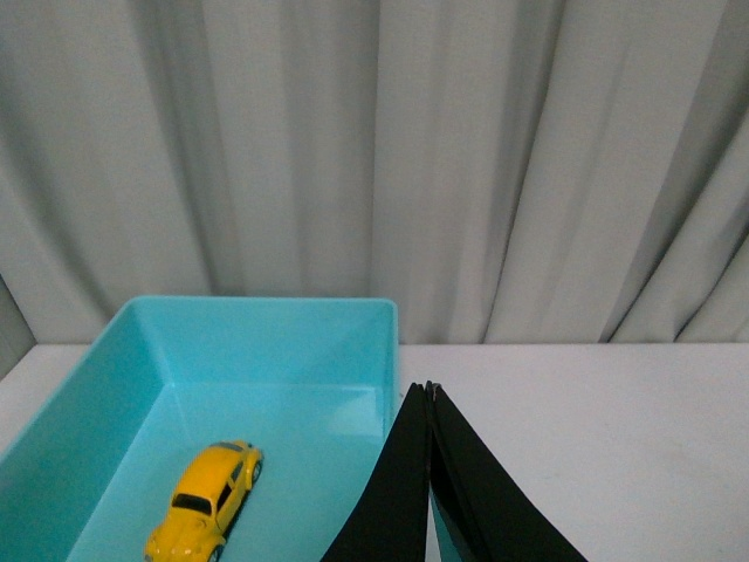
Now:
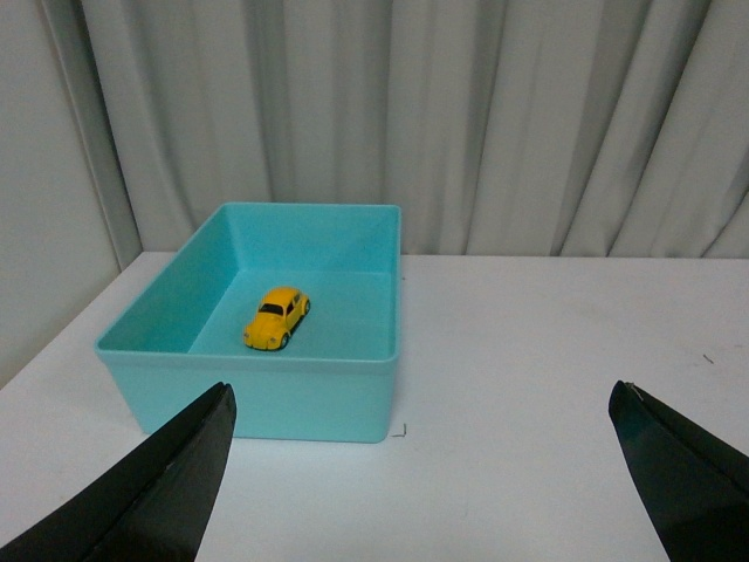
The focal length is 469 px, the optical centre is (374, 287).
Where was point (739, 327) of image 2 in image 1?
out of view
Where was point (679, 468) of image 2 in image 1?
on the gripper
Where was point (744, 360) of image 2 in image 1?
out of view
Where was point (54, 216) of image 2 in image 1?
out of view
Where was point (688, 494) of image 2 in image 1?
on the gripper
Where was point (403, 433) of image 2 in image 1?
hidden
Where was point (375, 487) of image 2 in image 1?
out of view
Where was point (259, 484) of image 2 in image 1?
out of view
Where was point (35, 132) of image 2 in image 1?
out of view
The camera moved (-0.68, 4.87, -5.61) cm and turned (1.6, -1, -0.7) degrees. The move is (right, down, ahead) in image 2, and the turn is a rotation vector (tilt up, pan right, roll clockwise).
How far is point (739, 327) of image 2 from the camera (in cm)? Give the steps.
Match in image 1: out of view, so can't triangulate
Depth by eye ≈ 56.1 cm
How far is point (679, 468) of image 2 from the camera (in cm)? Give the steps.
Match in image 1: it moves with the camera, so can't triangulate
Depth by eye ≈ 8.1 cm
